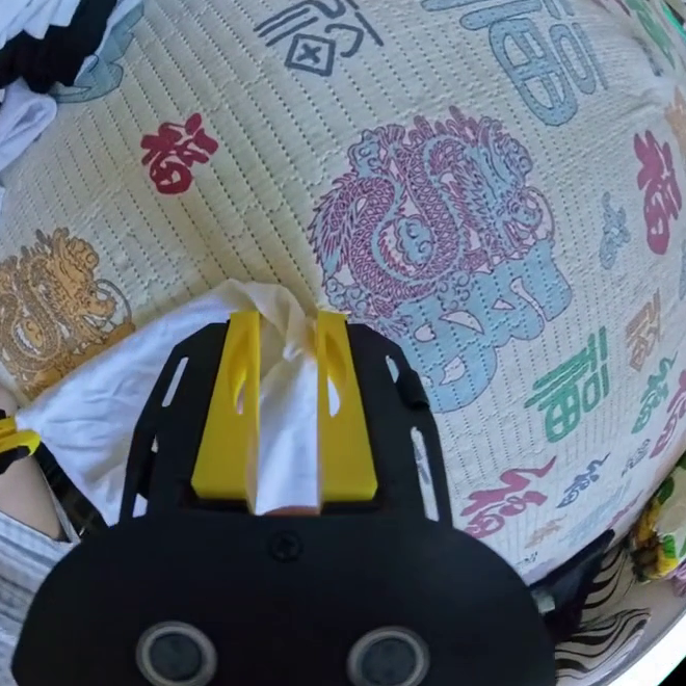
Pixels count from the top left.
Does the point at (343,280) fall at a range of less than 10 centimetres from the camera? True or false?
false
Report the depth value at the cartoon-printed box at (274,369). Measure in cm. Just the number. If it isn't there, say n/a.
n/a
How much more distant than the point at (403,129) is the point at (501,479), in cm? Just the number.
10.5
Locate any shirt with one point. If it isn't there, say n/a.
(102,407)
